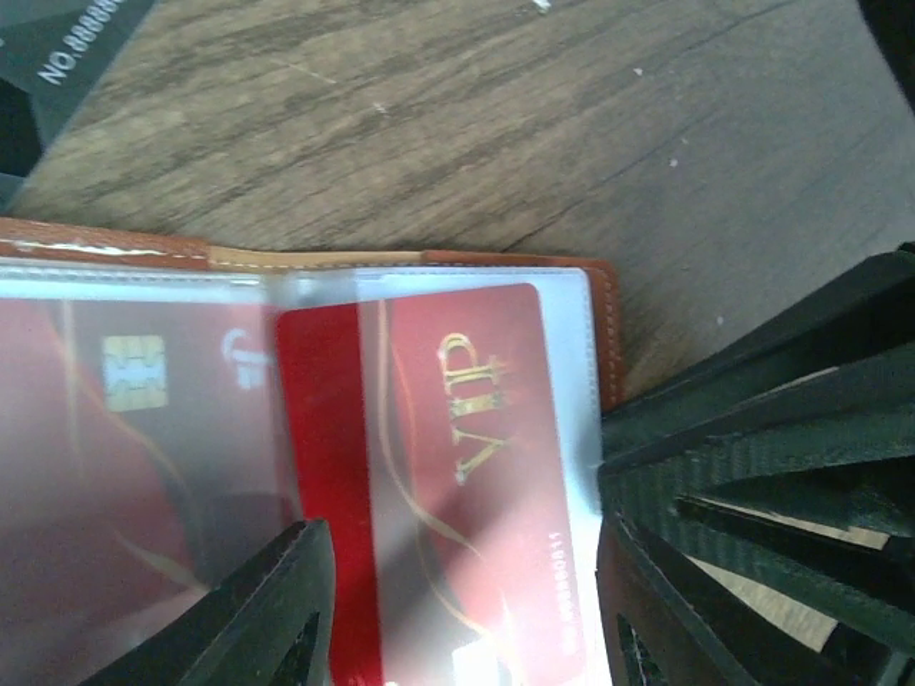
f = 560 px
**With x growing to the right, is centre_x minus the black VIP card at pixel (59, 43)'s x less than zero?**
No

**With a barrier placed midway between the black VIP card at pixel (59, 43) and the red card at pixel (421, 399), which side of it in the image, right or left, would the arm reach to grab the black VIP card at pixel (59, 43)?**
Left

